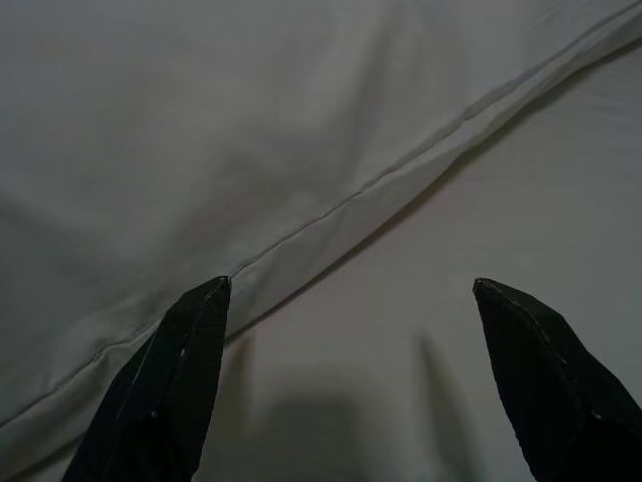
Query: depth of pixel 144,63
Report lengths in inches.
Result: Approximately 5 in.
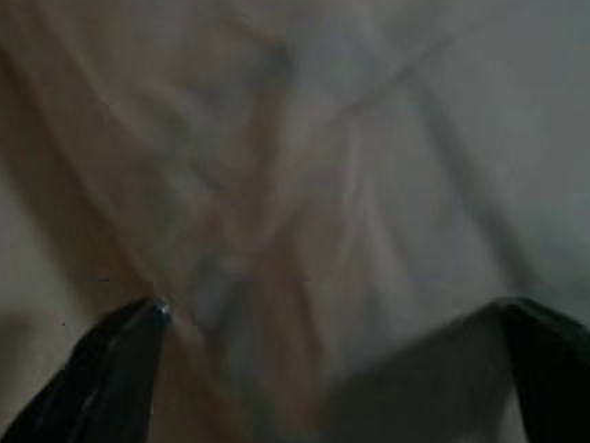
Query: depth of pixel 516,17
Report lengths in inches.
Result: Approximately 5 in.
